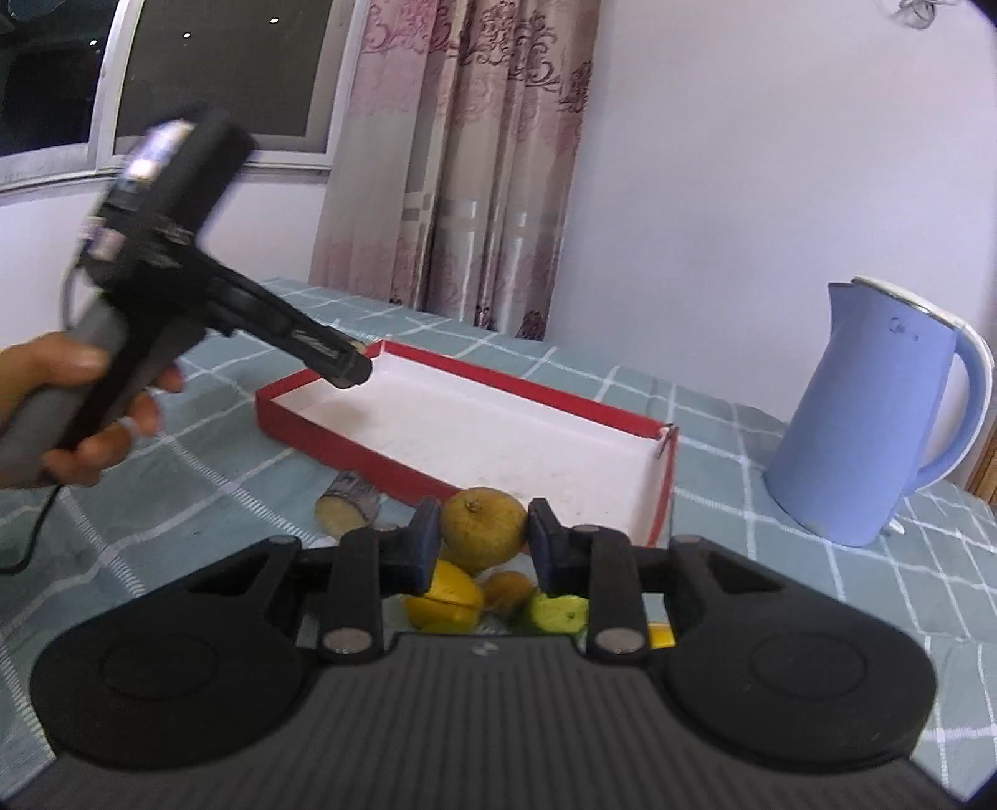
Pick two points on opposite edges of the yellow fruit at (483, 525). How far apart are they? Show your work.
True size: about 2.5 cm
Endpoints: (483, 487), (483, 569)
Size in the image = 569 - 487 = 82 px
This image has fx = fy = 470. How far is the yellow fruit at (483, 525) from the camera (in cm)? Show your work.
Distance from the camera = focal length * true size / size in the image = 470 * 2.5 / 82 = 14.3 cm
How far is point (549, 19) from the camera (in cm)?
89.5
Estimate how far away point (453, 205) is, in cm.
96.9
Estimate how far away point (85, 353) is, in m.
0.133
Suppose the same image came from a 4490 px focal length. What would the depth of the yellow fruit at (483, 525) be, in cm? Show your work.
Distance from the camera = focal length * true size / size in the image = 4490 * 2.5 / 82 = 136.9 cm
